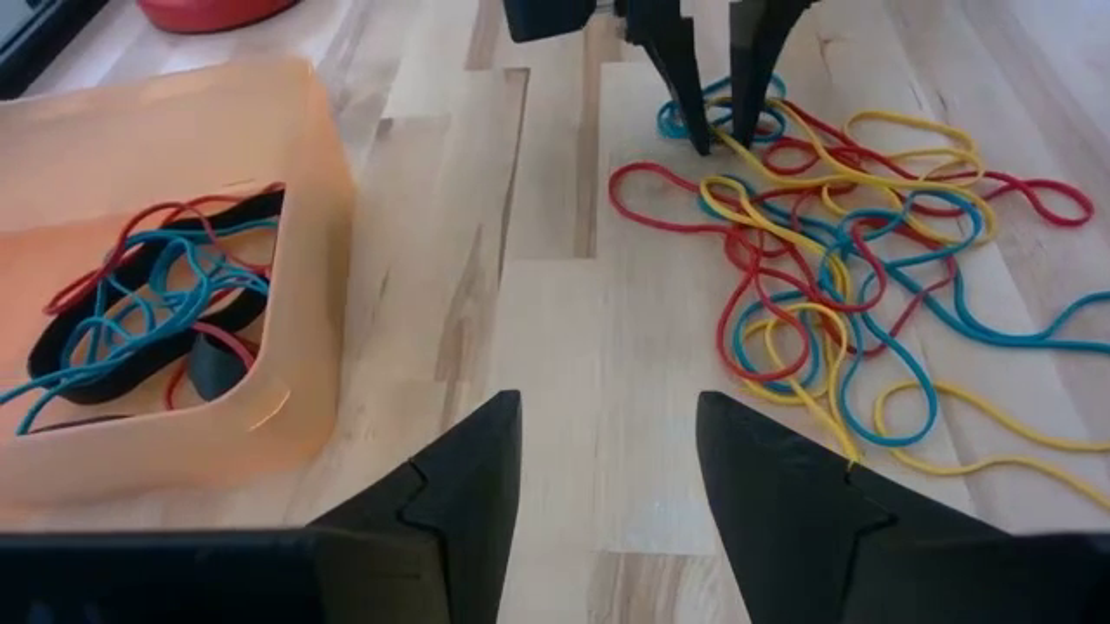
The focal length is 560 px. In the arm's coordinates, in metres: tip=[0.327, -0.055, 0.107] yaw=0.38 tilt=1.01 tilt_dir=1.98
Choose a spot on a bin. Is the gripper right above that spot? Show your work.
Bin: pixel (313, 260)
Where the gripper would land: (605, 557)
Gap right in the image ≈ -0.112 m
Gap up in the image ≈ 0.103 m
Image right, in the arm's axes = (cos(yaw), sin(yaw)) = (cos(0.38), sin(0.38)) = (0.929, 0.371)
Image up, in the arm's axes = (-sin(yaw), cos(yaw)) = (-0.371, 0.929)
Move = gap right × image right + gap up × image up = -0.112 × (0.929, 0.371) + 0.103 × (-0.371, 0.929) = (-0.142, 0.054) m
New position = tip + move = (0.327, -0.055) + (-0.142, 0.054) = (0.185, -0.001) m
Distance to move = √((-0.142)² + 0.054²) = 0.152 m
Lined up (within 0.02 m)? 0.152 ≥ 0.02, so no
